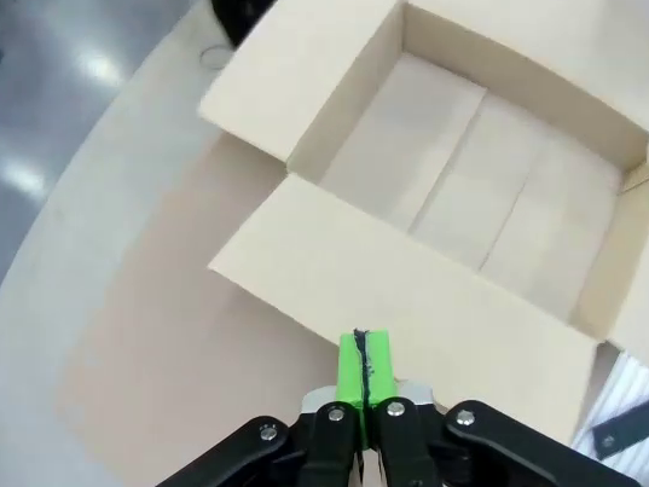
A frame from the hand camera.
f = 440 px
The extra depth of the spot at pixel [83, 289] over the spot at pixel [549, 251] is 103 cm.
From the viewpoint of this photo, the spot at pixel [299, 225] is 39 cm away.
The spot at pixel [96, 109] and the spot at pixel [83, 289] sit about 78 cm from each other.
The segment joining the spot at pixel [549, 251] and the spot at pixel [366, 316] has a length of 26 cm.
